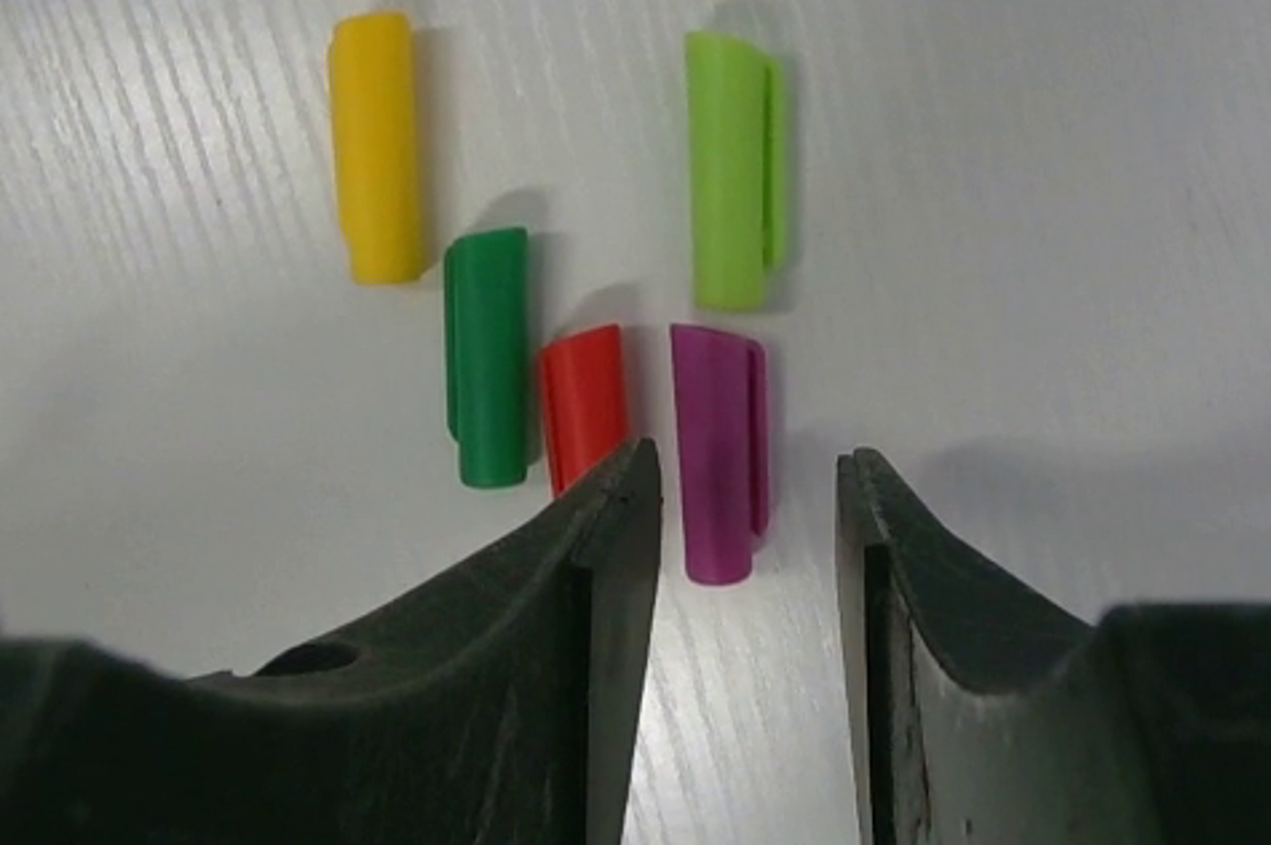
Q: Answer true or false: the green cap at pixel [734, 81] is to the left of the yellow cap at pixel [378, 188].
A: False.
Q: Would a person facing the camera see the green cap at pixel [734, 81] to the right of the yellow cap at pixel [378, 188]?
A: No.
